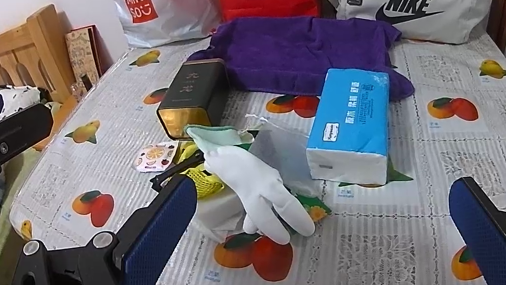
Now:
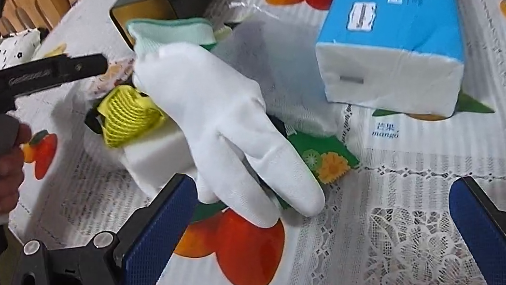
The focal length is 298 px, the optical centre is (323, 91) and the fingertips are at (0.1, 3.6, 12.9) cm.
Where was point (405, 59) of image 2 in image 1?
[353, 156]
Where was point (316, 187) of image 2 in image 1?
[312, 222]
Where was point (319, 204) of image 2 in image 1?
[313, 231]
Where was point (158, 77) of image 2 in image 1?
[222, 166]
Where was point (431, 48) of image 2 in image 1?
[368, 149]
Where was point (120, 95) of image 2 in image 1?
[193, 174]
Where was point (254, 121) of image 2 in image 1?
[278, 189]
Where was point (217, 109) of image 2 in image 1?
[258, 183]
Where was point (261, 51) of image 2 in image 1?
[273, 151]
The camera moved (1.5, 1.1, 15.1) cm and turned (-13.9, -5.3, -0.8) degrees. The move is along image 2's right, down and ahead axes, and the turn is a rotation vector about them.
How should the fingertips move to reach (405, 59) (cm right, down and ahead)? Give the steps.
In image 1: (353, 156)
Lens distortion: small
With the camera's turn undone = (353, 156) rotated by (13.9, 5.3, 0.8) degrees = (380, 84)
Shift in x = 380 − 405 = -25 px
Pixels from centre = 380 − 323 = 57 px
Depth = (focal length × move right − pixels from centre × move ahead) ÷ shift = (298 × 1.5 − 57 × 15.1) ÷ (-25) = (447 − 860.7) ÷ (-25) = -413.7 ÷ (-25) = 16.5 cm
Right of the camera ≈ 4.7 cm
Down from the camera ≈ -1.9 cm
Offset = (right, down, depth) − fingertips = (4.7, -1.9, 16.5) − (0.1, 3.6, 12.9) = (4.6, -5.5, 3.6) cm
If I closed now, would that point be between the fingertips? no
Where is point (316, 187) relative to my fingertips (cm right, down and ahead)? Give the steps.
In image 1: (312, 222)
Lens distortion: too large to triangulate
Estimated depth ≈ 13.2 cm
Right of the camera = (x − centre x) × depth ÷ focal length = (316 − 323) × 13.2 ÷ 298 = -0.3 cm
Down from the camera = (y − centre y) × depth ÷ focal length = (187 − 91) × 13.2 ÷ 298 = 4.3 cm
Offset = (right, down, depth) − fingertips = (-0.3, 4.3, 13.2) − (0.1, 3.6, 12.9) = (-0.4, 0.7, 0.3) cm
If I closed now, would that point be between the fingertips? yes
